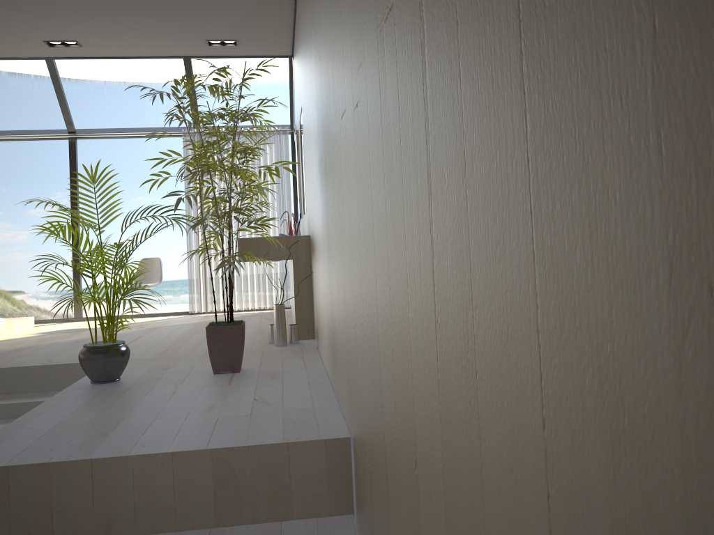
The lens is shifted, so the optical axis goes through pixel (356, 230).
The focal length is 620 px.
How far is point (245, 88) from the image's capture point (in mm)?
17365

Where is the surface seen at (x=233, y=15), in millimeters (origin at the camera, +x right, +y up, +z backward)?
(-1080, 1887, -5416)

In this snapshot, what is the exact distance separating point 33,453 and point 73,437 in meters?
0.18

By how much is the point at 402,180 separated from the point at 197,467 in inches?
57.4

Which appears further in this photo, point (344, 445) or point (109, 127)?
point (109, 127)

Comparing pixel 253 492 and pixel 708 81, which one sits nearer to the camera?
pixel 708 81

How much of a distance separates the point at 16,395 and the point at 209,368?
4.45 feet

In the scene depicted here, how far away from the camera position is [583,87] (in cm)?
44

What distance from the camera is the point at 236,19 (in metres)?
5.50

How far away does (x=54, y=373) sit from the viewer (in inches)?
157

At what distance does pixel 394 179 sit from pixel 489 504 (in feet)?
2.07

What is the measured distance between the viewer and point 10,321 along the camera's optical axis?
585 cm

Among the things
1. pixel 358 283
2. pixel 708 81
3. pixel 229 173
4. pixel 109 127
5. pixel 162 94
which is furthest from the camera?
pixel 109 127

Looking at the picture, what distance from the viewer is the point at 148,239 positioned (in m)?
16.8

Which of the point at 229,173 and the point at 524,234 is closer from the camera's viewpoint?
the point at 524,234

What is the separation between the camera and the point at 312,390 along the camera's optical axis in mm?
2885

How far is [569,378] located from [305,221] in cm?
478

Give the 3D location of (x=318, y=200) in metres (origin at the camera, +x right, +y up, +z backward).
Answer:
(-0.21, 0.17, -3.38)

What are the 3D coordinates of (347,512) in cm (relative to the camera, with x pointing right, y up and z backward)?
(-3, -97, -213)

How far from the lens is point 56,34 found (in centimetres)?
567

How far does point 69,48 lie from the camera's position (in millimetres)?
6047

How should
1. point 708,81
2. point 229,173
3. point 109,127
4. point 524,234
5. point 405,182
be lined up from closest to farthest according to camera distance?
point 708,81
point 524,234
point 405,182
point 229,173
point 109,127

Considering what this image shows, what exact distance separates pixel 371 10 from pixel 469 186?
2.55 ft
